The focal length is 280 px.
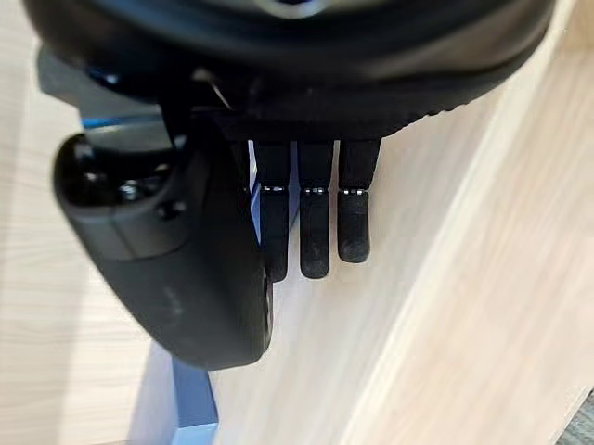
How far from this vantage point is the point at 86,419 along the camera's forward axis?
43.1 centimetres

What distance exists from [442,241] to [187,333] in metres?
0.101

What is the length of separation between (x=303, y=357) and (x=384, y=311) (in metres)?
0.068

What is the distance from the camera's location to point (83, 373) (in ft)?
1.332

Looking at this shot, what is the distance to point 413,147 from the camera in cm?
12.5

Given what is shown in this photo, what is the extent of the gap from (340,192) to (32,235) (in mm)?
390

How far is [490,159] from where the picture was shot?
10.9 cm

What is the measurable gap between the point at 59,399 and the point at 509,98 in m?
0.608

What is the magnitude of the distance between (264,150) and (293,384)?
0.143 metres

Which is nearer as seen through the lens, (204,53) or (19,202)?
(204,53)

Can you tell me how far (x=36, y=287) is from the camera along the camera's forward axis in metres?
0.346

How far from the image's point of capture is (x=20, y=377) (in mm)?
371

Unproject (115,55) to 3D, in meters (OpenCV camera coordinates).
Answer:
(-0.028, -0.025, 0.041)

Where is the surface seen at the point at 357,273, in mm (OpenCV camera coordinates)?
(29, 24, 143)

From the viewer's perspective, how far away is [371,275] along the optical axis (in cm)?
13.8

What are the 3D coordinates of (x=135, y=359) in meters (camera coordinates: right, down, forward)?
(-0.257, 0.207, 0.433)

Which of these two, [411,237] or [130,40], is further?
[411,237]

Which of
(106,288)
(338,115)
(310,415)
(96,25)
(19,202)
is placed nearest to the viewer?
(96,25)

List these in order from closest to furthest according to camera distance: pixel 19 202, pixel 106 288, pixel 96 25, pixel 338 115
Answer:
pixel 96 25 → pixel 338 115 → pixel 19 202 → pixel 106 288

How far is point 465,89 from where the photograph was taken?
0.056 m

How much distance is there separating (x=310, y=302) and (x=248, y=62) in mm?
144

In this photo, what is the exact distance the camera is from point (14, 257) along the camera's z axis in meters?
0.326
